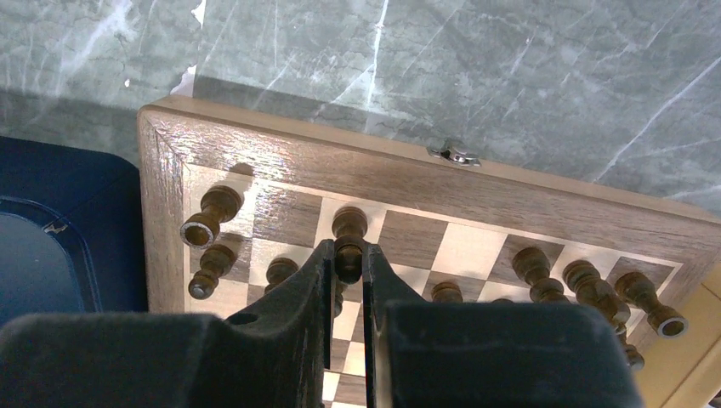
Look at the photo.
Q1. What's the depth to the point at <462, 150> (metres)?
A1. 0.175 metres.

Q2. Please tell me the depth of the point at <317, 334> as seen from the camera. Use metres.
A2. Depth: 0.091 metres.

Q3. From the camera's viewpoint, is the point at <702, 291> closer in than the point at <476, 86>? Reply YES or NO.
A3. NO.

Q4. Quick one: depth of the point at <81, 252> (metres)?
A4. Approximately 0.153 metres.

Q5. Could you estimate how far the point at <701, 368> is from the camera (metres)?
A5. Its depth is about 0.192 metres.

